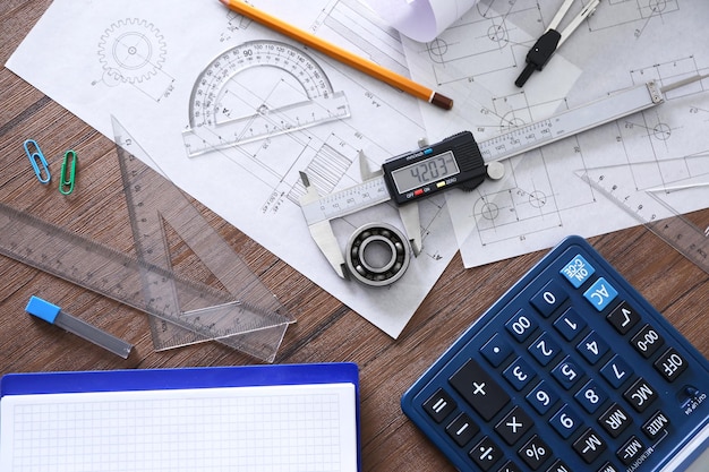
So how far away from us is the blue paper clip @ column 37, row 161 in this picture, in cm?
Estimated at 69.3 centimetres.
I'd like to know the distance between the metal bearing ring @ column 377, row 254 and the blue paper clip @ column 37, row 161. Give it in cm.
22.3 centimetres or so.
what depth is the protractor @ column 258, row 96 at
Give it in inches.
I'd estimate 27.7 inches.
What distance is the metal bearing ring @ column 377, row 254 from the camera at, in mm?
694 millimetres, roughly.
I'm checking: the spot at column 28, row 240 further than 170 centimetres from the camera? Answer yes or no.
no
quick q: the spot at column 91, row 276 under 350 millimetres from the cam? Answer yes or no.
no
